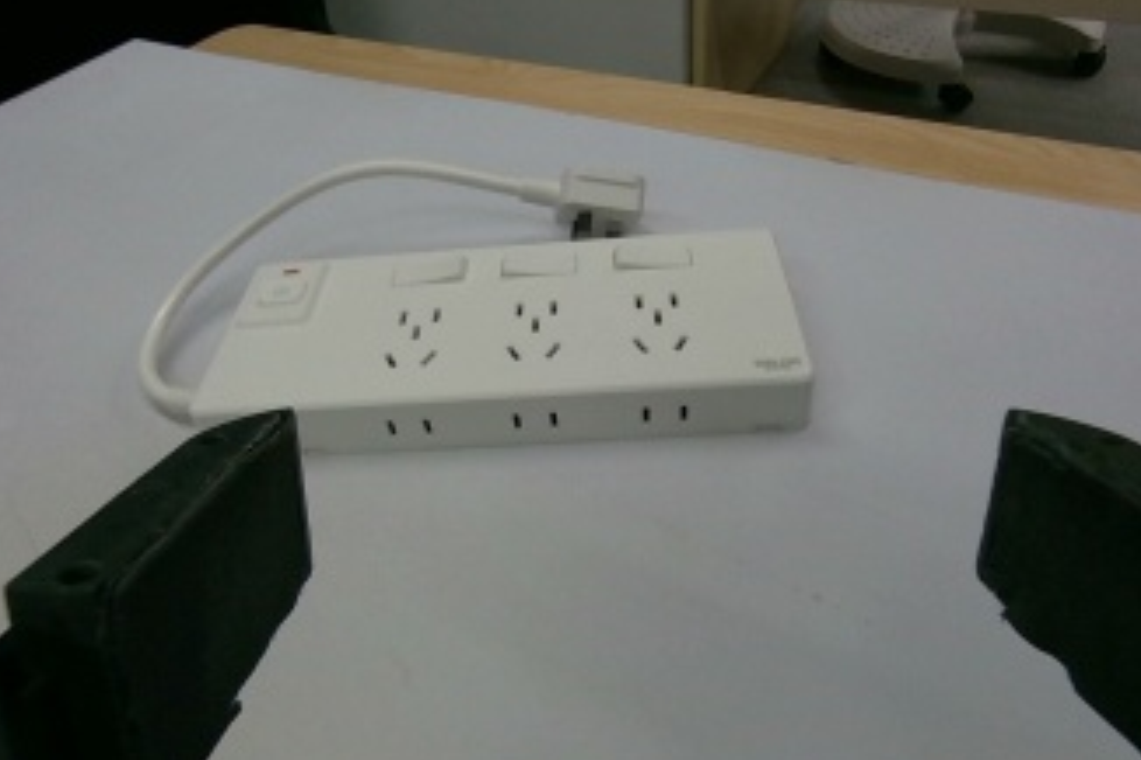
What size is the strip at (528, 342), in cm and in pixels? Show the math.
Actual size: about 20.9 cm
Edge pixels: (215, 359), (799, 328)
Apparent size = sqrt((799 - 215)^2 + (359 - 328)^2) = 585 px
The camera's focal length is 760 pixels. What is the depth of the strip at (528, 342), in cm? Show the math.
Distance = focal length * actual size / apparent size = 760 * 20.9 / 585 = 27.2 cm
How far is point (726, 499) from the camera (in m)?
0.242
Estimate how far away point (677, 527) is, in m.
0.236
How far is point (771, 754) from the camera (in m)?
0.187
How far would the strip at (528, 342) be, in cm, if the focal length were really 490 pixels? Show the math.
Distance = focal length * actual size / apparent size = 490 * 20.9 / 585 = 17.5 cm
